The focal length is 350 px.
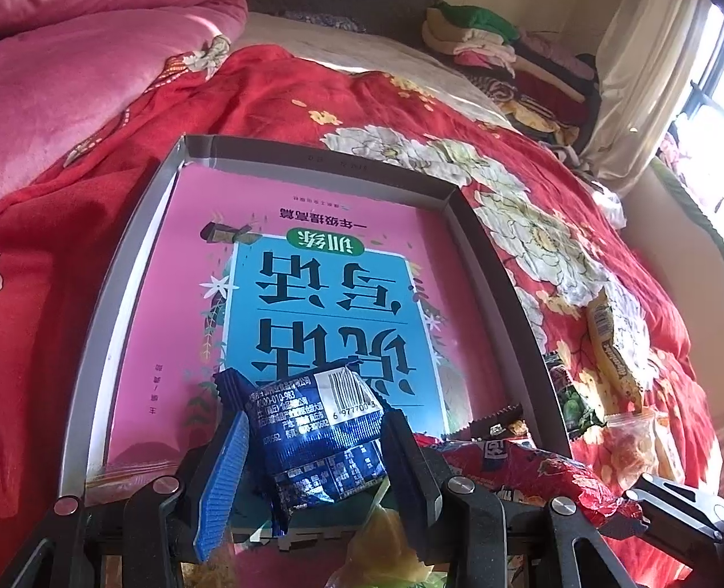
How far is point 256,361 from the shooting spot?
157 millimetres

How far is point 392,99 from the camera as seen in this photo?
1.692 feet

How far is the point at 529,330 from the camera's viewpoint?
20.0 centimetres

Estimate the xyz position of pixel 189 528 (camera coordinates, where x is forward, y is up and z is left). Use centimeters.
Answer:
(5.7, -5.1, 3.6)

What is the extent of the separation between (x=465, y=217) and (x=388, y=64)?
81.2 centimetres

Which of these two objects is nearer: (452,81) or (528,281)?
(528,281)

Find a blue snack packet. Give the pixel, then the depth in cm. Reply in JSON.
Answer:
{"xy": [319, 438], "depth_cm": 12.2}

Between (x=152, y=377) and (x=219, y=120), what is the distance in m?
0.262

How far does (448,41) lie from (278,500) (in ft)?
6.195

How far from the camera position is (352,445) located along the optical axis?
0.414 feet

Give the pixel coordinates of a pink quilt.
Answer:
(11, 79)

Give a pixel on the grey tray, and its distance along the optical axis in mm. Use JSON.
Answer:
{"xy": [108, 301], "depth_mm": 123}

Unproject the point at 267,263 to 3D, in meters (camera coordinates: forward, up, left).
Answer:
(0.198, 0.018, 0.054)

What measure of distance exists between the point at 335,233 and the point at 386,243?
3.7 cm

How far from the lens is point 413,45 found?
157.1cm

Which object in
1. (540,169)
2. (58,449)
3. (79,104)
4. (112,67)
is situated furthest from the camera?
(540,169)

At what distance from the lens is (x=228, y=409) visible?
127 millimetres

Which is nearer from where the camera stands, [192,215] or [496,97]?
[192,215]

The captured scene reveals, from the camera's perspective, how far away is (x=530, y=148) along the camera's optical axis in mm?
610

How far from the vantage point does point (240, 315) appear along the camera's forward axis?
0.170m
